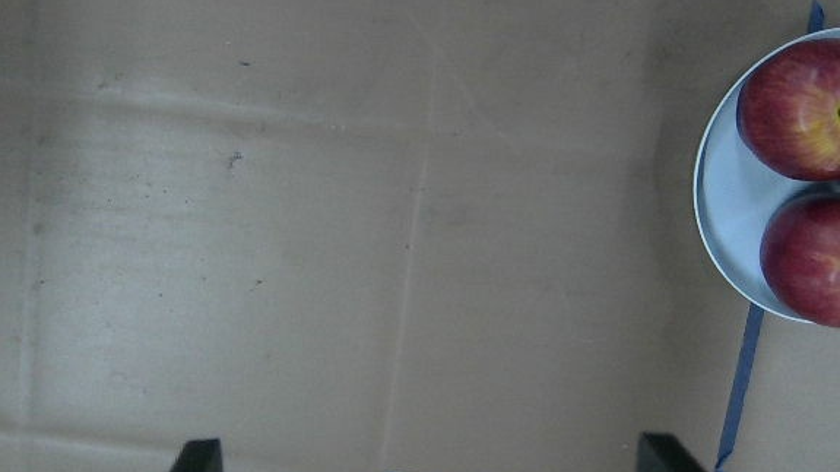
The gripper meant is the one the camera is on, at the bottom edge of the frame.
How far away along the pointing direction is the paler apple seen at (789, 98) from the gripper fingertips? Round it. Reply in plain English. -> Only counting the approach direction, the paler apple seen at (789, 98) is forward of the fingertip plane by 8 inches.
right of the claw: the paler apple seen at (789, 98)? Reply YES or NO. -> YES
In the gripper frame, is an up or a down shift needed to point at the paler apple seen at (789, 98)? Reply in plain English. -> In the gripper's frame, pointing straight at the paler apple seen at (789, 98) requires the gripper to move up.
